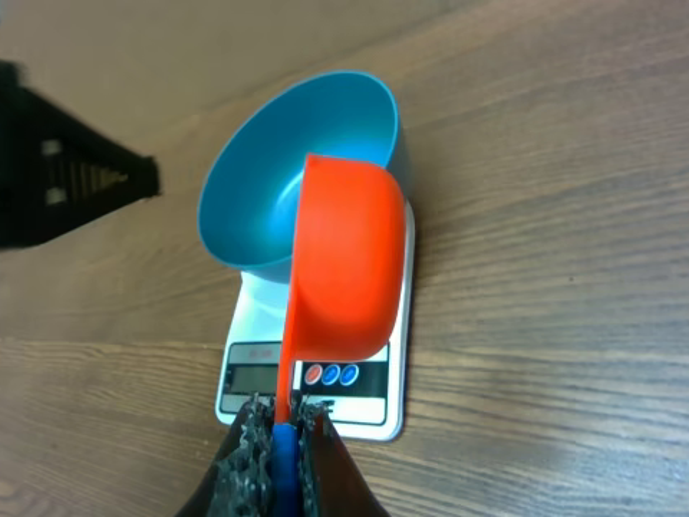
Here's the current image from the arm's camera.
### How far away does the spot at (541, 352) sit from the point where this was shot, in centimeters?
Approximately 28.5 centimeters.

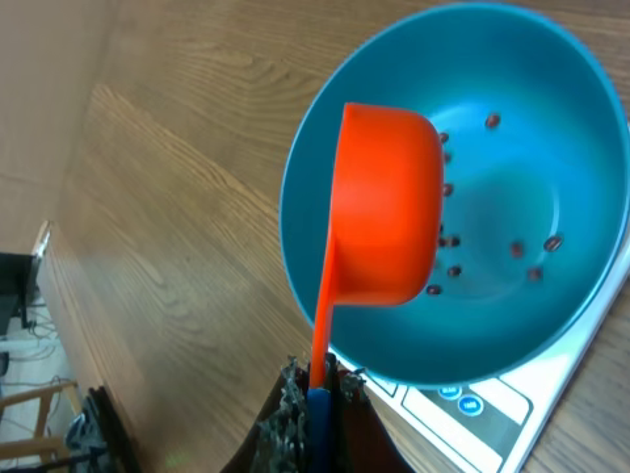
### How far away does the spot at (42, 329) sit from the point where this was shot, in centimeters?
Approximately 300.4 centimeters.

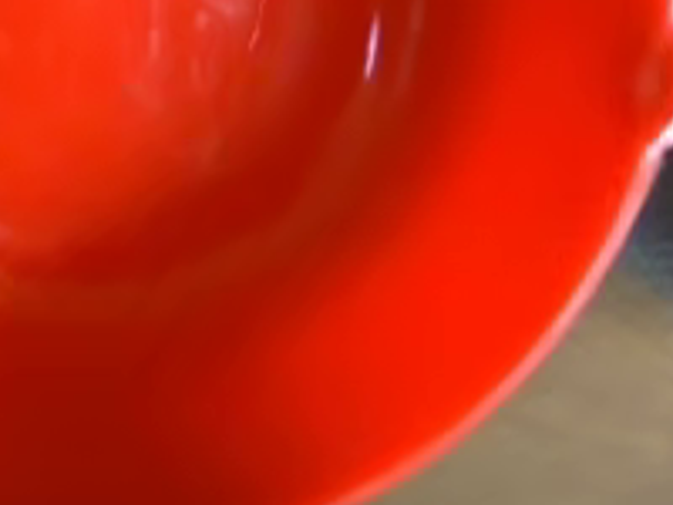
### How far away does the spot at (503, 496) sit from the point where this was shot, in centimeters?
Approximately 48.7 centimeters.

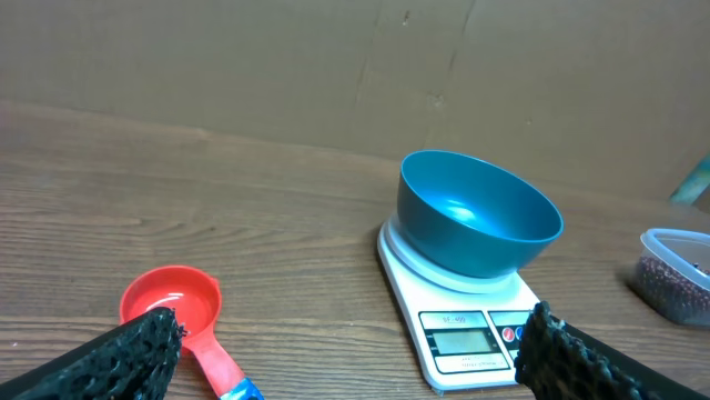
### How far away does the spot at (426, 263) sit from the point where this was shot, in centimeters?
Approximately 34.6 centimeters.

